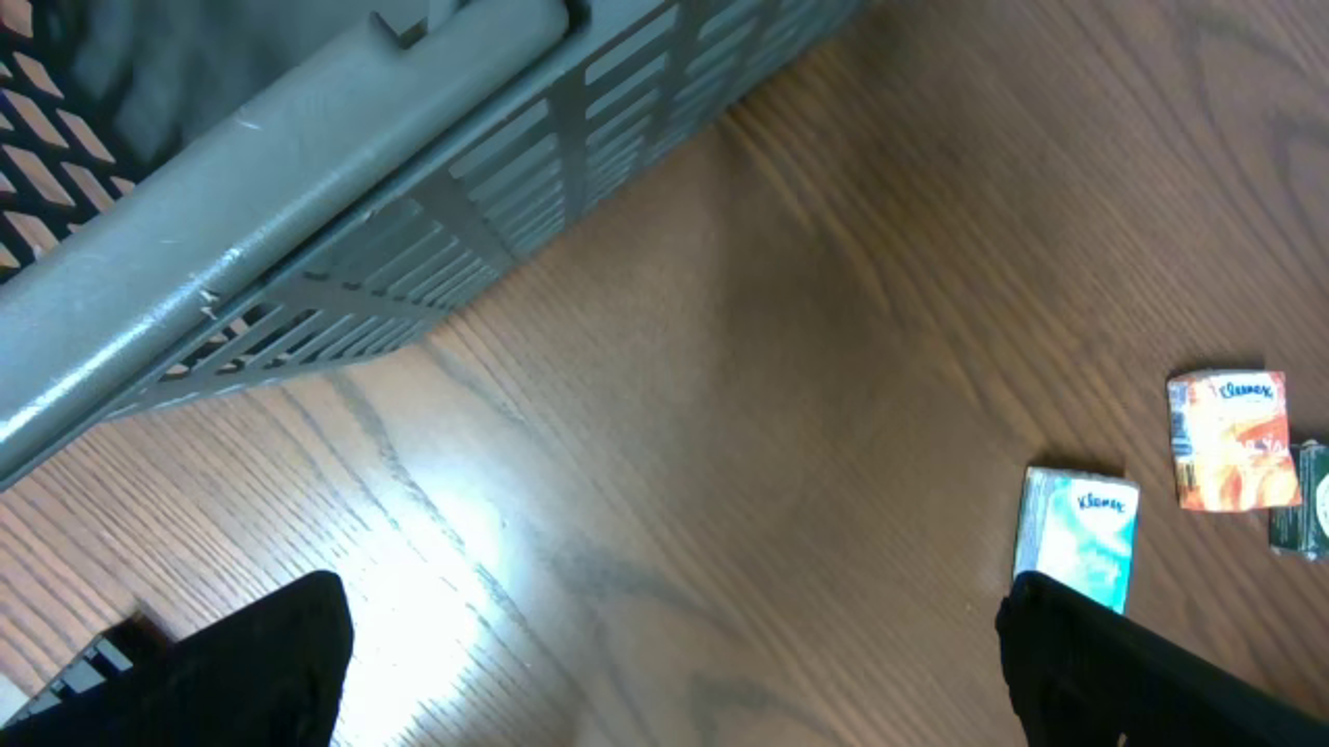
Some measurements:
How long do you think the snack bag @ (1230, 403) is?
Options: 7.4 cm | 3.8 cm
7.4 cm

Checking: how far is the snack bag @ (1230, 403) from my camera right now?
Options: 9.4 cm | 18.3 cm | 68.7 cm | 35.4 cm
35.4 cm

